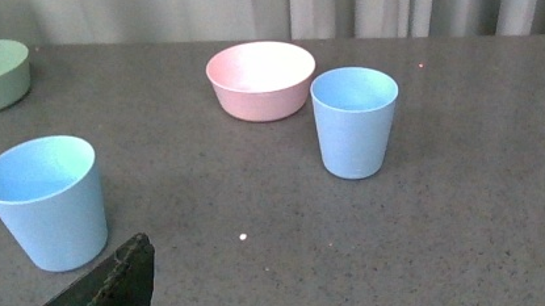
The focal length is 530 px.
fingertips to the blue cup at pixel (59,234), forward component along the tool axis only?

Around 8.1 in forward.

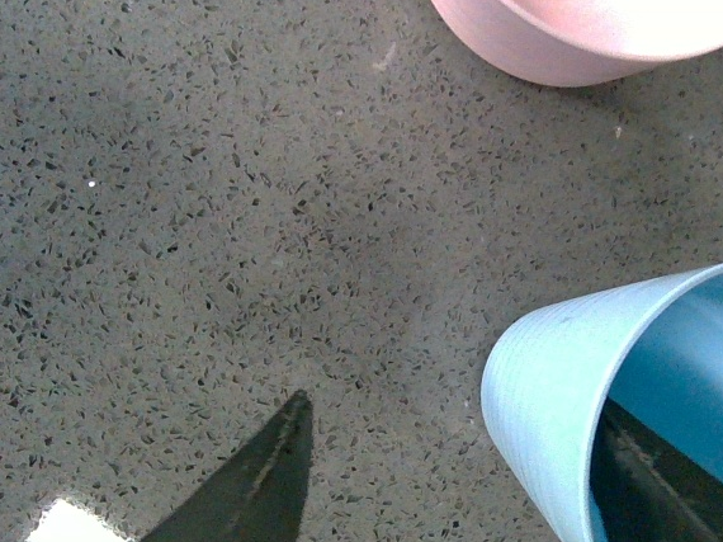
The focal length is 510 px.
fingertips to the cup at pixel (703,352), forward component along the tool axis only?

Around 1.3 in forward.

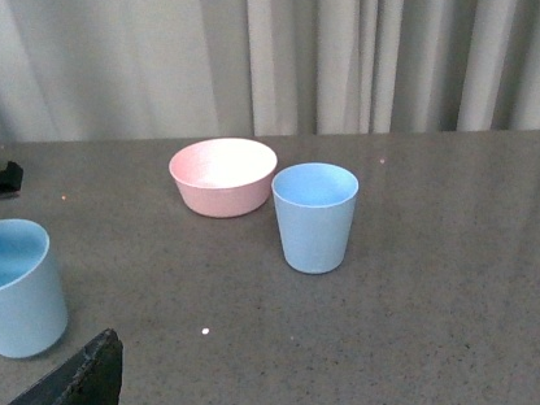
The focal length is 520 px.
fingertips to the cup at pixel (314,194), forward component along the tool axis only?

Around 14.7 in forward.

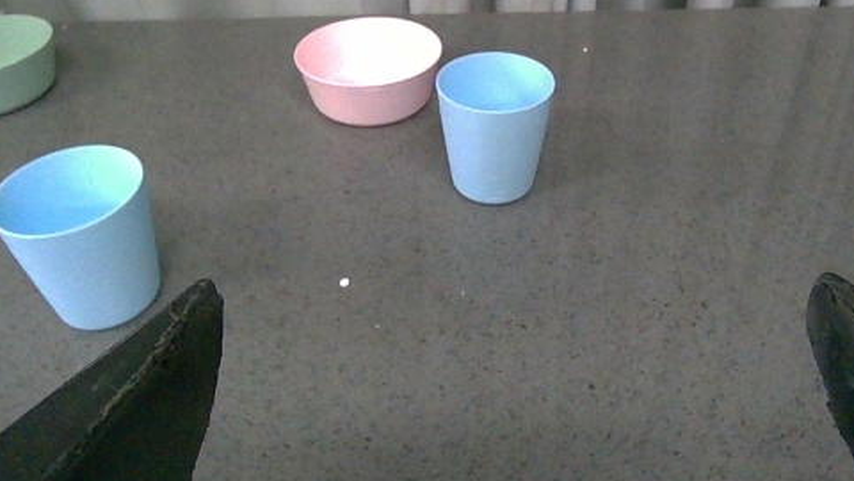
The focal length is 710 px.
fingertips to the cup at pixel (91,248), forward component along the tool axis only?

Around 8.0 in forward.

